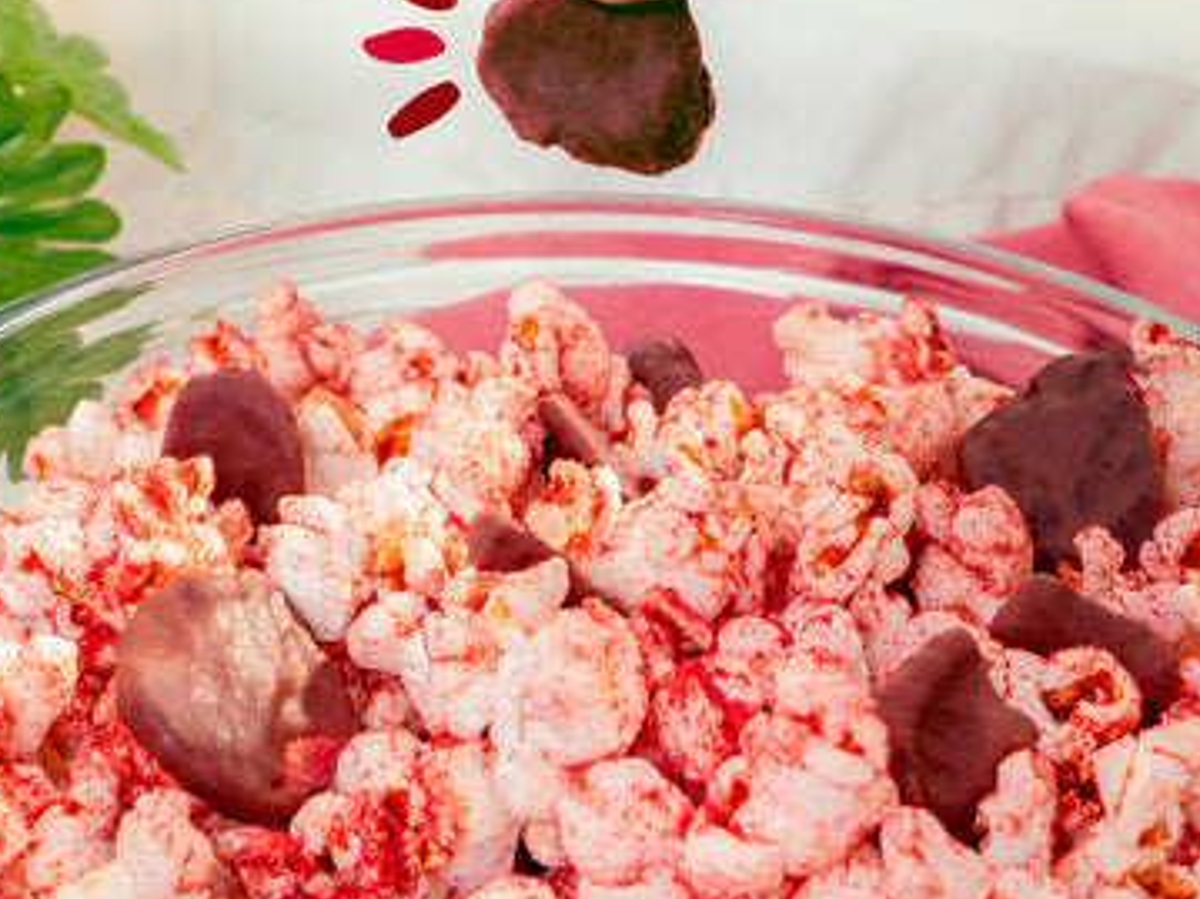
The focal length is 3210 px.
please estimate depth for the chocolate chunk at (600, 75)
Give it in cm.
I'd say 43.6 cm.
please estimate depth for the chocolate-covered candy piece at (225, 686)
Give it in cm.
I'd say 39.4 cm.
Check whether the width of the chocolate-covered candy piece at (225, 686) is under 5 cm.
Yes
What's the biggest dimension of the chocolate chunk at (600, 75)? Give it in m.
Estimated 0.033 m.
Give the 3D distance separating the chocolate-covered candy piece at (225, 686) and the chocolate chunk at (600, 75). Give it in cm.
Just about 10.1 cm.
